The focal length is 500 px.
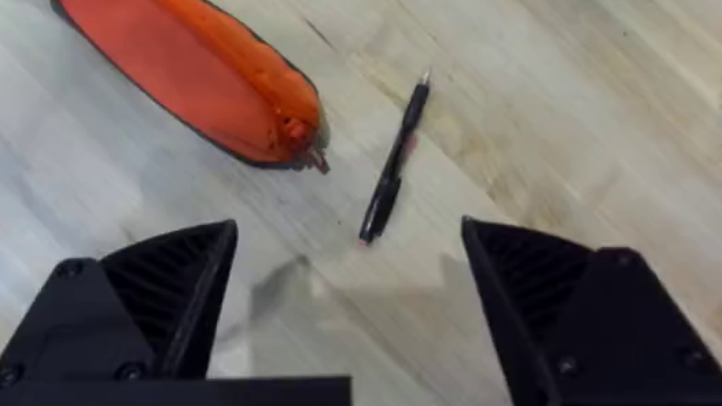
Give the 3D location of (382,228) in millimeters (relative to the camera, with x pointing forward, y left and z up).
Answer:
(369, -15, -19)

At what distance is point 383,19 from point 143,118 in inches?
7.93

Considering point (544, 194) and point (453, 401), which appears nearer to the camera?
point (453, 401)

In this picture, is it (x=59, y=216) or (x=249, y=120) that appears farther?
(x=59, y=216)

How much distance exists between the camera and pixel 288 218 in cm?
37.2

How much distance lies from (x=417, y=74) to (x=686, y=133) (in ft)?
0.709

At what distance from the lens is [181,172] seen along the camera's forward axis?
0.370 m

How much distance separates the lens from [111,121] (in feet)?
1.219

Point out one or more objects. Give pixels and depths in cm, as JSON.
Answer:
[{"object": "black pen", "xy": [393, 161], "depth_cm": 37.4}]

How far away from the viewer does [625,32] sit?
1.342 ft

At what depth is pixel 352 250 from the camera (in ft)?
1.220

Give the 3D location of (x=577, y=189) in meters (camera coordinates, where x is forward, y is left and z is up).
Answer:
(0.389, -0.164, 0.010)

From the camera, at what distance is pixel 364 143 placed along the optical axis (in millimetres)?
382

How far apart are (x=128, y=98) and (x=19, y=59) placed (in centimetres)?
8.9

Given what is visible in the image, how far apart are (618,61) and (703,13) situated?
87 mm

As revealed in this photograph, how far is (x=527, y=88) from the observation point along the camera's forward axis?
0.397 meters

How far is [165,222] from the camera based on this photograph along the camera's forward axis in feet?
1.196

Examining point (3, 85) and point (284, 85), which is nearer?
point (284, 85)
